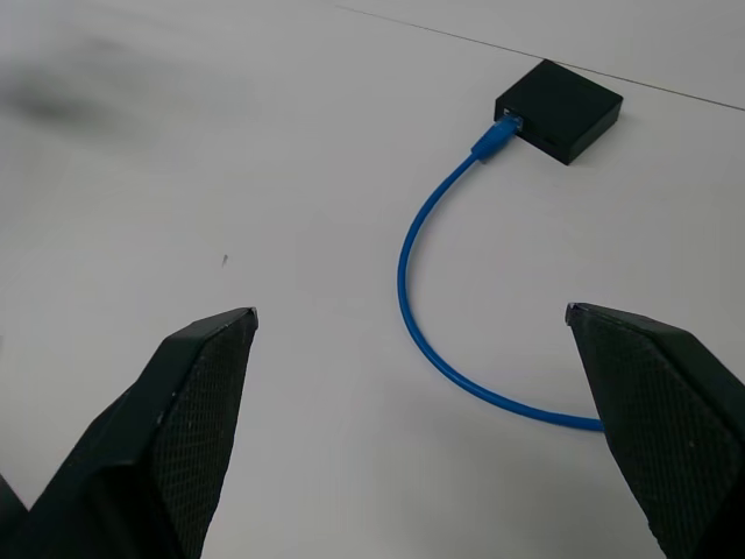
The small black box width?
5.8 cm
